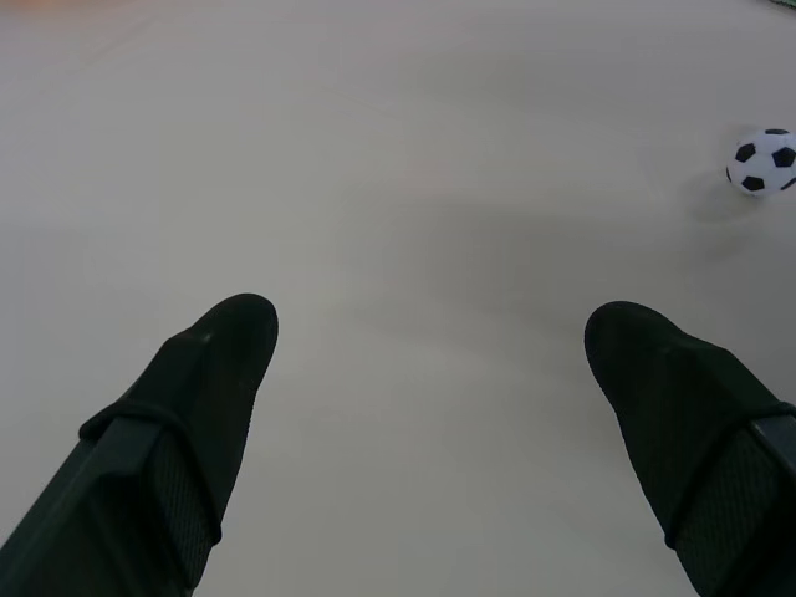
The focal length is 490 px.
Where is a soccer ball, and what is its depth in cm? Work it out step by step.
Pixel: (763, 162)
Opposite edges: (760, 129), (760, 195)
Size in pixels = 195 - 129 = 66 px
Real size: about 2.3 cm
Distance from the camera = focal length * real size / size in pixels = 490 * 2.3 / 66 = 17.1 cm
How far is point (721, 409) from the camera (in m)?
0.066
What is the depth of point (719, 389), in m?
0.067
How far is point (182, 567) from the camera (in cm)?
6.5
